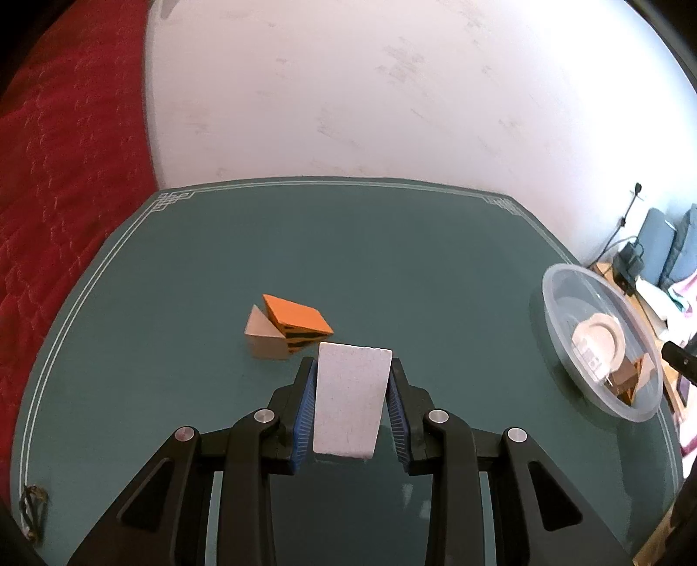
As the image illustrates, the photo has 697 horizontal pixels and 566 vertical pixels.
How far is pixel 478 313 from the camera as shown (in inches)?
9.40

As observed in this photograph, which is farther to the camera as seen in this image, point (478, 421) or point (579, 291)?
point (579, 291)

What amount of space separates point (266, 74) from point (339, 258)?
388 millimetres

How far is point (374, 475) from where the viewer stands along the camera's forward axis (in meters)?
0.13

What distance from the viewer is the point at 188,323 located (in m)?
0.20

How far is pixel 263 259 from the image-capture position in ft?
0.90

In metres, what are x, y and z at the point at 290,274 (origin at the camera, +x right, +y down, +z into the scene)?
(-0.057, -0.021, 0.261)

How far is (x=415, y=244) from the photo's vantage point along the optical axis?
316mm

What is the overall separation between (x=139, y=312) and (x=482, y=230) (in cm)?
45.4

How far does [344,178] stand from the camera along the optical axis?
0.46 m

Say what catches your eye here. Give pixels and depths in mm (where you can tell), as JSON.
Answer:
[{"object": "white block", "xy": [351, 401], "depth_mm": 105}, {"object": "orange striped wedge block", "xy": [296, 325], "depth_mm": 177}, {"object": "red quilt", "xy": [52, 174]}, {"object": "green table", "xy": [392, 261], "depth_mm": 287}]

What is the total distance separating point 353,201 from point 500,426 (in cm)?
34.6

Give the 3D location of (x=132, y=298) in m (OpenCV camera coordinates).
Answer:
(-0.229, 0.004, 0.218)

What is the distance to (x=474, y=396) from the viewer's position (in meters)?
0.18

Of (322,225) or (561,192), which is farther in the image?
(561,192)

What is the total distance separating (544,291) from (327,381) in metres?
0.24

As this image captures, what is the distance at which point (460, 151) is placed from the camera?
456 mm
